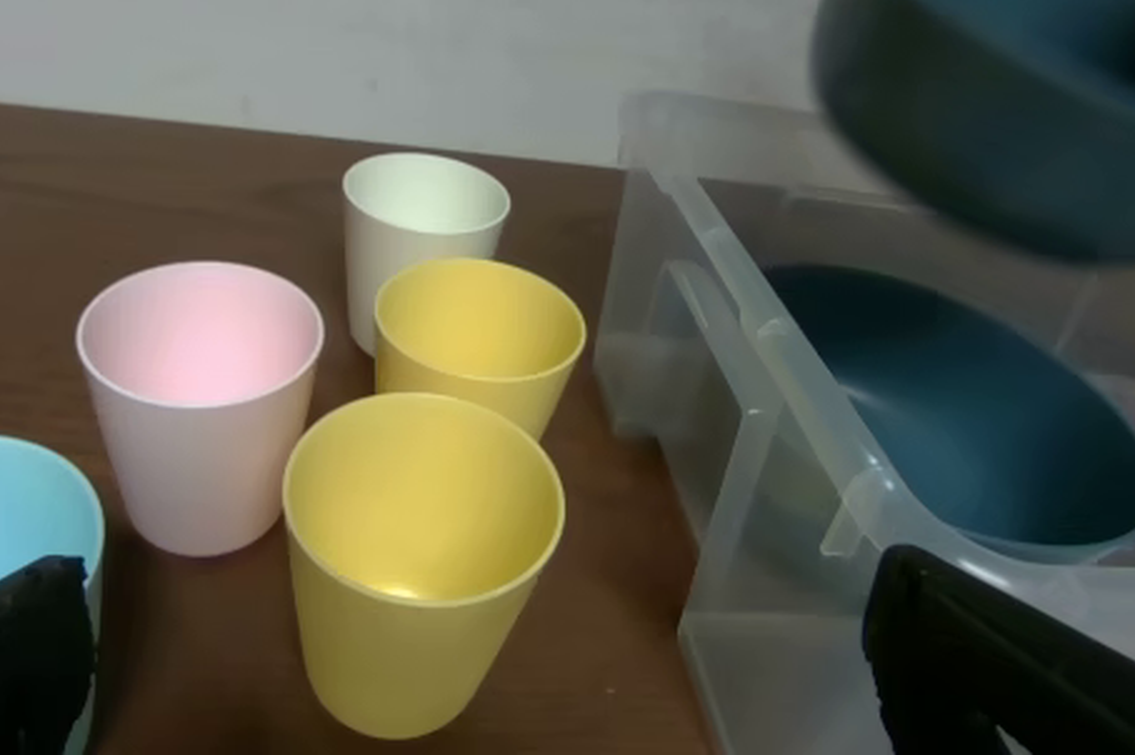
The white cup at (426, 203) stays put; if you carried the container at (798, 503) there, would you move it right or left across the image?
Left.
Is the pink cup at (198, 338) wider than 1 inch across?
Yes.
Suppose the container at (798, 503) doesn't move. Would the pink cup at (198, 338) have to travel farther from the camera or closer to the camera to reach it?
Closer.
